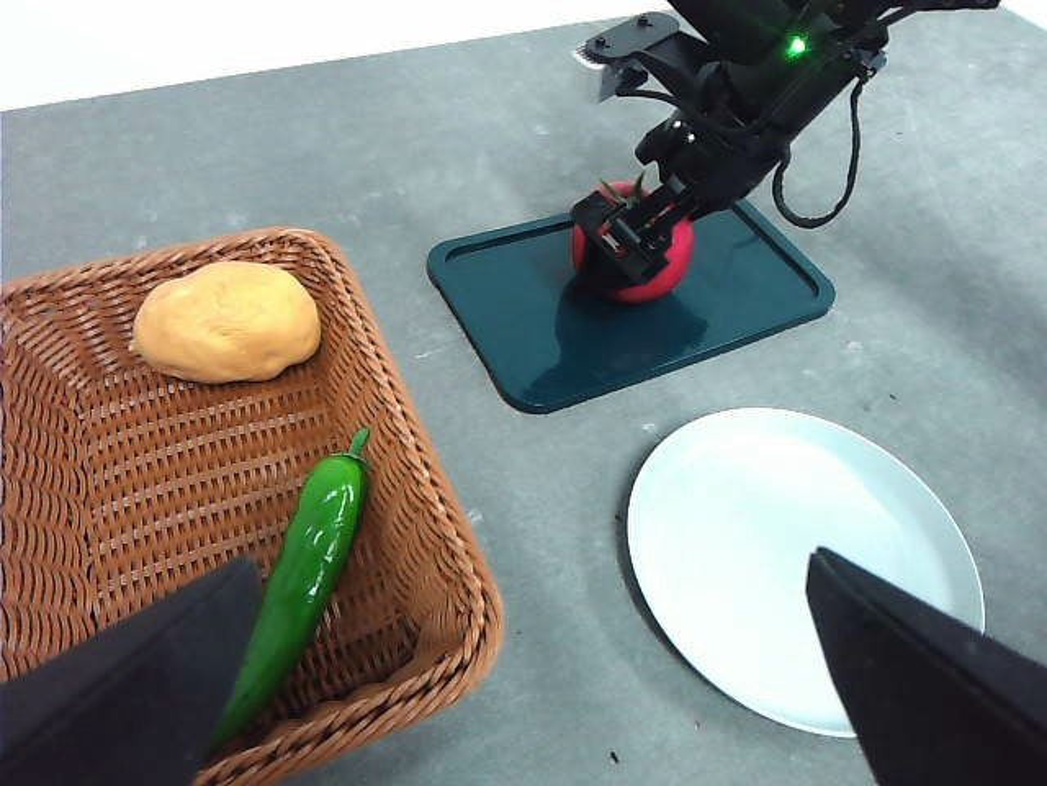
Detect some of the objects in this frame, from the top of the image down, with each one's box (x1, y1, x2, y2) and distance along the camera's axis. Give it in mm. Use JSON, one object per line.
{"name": "dark green tray", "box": [427, 201, 834, 413], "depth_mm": 492}
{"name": "brown wicker basket", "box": [0, 228, 501, 786], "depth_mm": 387}
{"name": "yellow bread roll", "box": [131, 260, 321, 383], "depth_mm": 389}
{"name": "white plate", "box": [627, 409, 985, 737], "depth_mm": 418}
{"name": "green chili pepper", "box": [211, 429, 370, 748], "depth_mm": 344}

